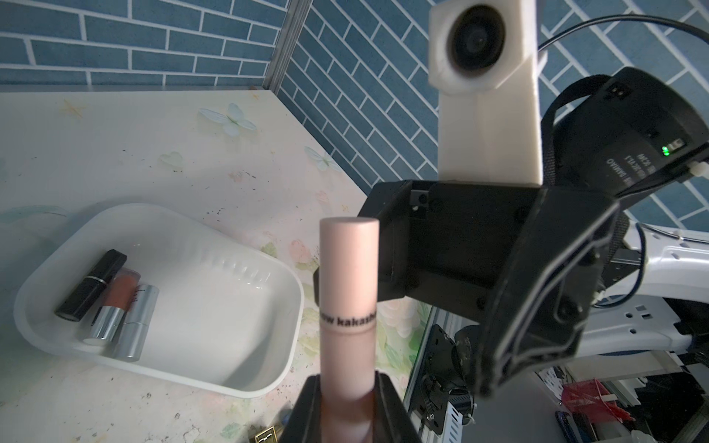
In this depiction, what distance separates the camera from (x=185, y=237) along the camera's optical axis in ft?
1.098

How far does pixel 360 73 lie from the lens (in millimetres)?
610

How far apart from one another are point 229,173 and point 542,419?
91.8cm

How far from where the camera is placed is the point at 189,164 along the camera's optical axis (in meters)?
0.433

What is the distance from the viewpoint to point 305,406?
0.074 meters

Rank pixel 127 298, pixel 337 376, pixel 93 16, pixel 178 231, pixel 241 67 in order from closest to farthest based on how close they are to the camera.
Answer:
pixel 337 376, pixel 127 298, pixel 178 231, pixel 93 16, pixel 241 67

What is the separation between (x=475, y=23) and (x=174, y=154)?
0.485 m

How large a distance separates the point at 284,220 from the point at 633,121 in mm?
451

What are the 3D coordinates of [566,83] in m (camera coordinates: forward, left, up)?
(0.441, -0.390, 0.256)

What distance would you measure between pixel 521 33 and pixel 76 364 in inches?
15.83

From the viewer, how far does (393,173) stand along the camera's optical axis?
2.230 ft

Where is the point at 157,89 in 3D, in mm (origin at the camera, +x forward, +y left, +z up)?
(497, 378, 277)

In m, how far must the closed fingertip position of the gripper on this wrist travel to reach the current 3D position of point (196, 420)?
0.276

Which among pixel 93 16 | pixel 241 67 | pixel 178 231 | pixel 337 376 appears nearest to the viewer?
pixel 337 376

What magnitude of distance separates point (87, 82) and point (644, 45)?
88.6cm

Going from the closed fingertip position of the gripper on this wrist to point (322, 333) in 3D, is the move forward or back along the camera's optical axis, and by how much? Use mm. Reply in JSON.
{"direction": "back", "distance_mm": 19}

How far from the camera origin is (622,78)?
138 millimetres

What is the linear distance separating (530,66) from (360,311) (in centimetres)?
9.9

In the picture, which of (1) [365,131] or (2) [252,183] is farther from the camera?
(1) [365,131]

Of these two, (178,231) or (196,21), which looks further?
(196,21)

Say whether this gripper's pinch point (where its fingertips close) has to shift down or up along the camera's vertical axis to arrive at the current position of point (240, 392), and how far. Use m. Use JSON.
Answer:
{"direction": "down", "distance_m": 0.114}

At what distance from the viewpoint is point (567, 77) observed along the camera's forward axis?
17.22 inches

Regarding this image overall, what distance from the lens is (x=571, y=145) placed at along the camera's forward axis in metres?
0.152

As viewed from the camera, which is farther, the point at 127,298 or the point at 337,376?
the point at 127,298

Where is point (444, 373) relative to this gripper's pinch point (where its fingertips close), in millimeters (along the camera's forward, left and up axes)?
(367, -183, -187)

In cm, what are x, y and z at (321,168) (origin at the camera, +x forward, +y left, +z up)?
(65.6, 6.8, 16.8)

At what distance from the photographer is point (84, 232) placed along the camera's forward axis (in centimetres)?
26.3
